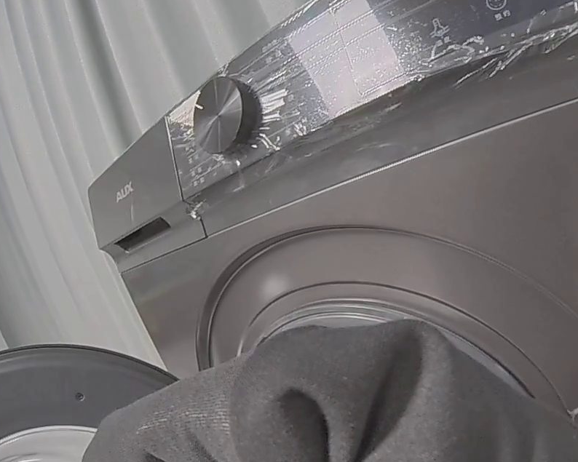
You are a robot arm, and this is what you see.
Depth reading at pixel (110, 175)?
43 cm
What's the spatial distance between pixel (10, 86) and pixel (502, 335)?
231 cm
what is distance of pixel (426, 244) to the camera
24 cm
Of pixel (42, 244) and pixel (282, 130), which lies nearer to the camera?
pixel (282, 130)
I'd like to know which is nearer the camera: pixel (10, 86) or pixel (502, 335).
pixel (502, 335)
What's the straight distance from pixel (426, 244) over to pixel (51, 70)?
170 cm
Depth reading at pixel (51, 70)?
137 cm
